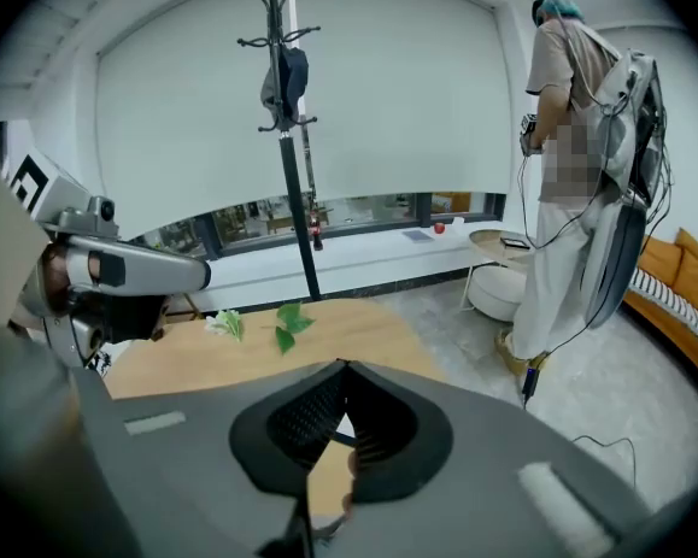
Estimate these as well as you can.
[INFO] distance from the spot at 404,215 to the spot at 439,169 (millimetres): 452
[INFO] estimated depth of the spot at 439,169 (millimetres): 1096
[INFO] closer to camera (the spot at 404,215 vs the spot at 374,336): spot at 374,336
[INFO] camera range to the spot at 283,250 (millimetres): 1249
